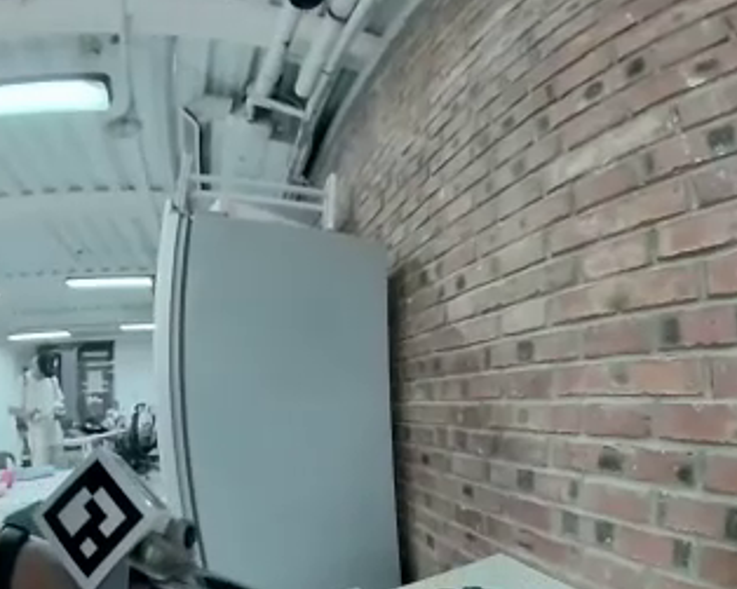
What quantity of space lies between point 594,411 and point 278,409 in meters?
0.687

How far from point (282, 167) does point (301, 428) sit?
6.790 ft

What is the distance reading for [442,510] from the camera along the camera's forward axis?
30.09 inches

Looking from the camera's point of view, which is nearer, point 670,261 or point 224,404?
point 670,261

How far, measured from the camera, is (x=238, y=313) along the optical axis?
2.816 ft

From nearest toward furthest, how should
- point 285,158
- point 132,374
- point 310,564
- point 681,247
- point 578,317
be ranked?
point 681,247 < point 578,317 < point 310,564 < point 285,158 < point 132,374

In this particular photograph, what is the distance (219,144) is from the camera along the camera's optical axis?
234.8 cm

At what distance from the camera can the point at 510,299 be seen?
0.652 m

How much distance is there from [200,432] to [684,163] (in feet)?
3.277

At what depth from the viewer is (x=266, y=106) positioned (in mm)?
2001

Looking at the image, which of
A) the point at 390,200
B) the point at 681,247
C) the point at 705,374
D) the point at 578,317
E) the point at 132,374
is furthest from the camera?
the point at 132,374

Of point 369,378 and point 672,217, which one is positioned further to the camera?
point 369,378

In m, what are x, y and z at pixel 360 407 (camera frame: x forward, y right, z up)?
(0.908, -0.028, -0.288)

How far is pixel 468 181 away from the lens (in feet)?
2.771

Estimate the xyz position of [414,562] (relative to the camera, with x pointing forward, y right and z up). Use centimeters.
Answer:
(86.3, 10.4, -78.9)

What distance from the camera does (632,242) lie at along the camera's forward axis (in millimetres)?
431

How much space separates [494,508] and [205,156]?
265.7 centimetres

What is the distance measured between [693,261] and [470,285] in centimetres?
46.9

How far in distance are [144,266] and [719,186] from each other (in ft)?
18.261

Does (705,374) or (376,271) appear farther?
(376,271)

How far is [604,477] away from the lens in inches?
15.31

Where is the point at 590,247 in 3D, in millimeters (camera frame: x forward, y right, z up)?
(501, 334, 91)

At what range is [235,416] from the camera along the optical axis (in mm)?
791
